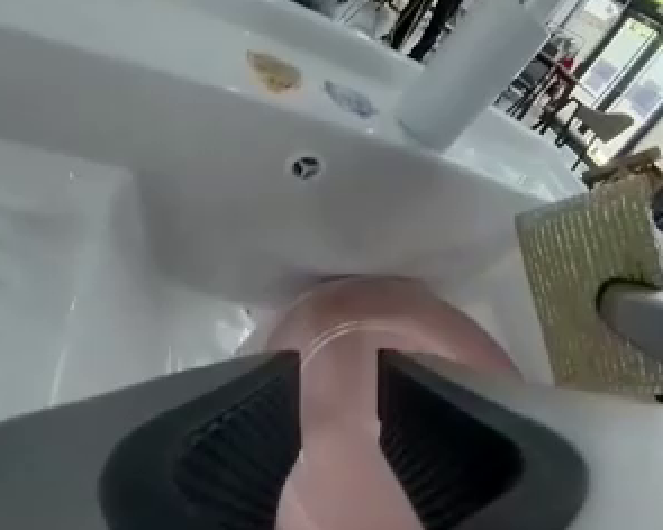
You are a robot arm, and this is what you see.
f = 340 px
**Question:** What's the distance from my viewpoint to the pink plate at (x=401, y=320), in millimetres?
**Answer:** 305 millimetres

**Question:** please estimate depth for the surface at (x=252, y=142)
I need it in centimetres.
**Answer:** 18 centimetres

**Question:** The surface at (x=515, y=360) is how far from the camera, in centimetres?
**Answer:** 33 centimetres

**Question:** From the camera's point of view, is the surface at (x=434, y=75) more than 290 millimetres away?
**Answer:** no

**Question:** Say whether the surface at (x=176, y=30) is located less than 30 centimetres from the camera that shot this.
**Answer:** yes

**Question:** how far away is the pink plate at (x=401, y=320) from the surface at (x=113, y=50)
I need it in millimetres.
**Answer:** 289 millimetres

